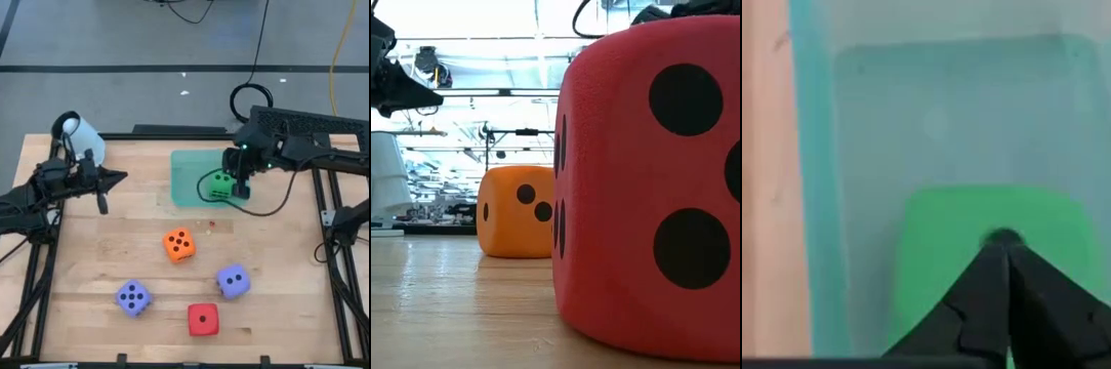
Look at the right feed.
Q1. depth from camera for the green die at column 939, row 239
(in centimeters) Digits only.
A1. 16.2

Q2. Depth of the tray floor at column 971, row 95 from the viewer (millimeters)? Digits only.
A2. 266

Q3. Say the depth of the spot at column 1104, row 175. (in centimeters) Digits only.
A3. 25.7

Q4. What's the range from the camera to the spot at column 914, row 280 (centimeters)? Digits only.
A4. 16.1

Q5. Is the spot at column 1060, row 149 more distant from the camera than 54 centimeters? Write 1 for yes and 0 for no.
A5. 0

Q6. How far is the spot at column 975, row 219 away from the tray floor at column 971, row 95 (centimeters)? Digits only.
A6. 12.2

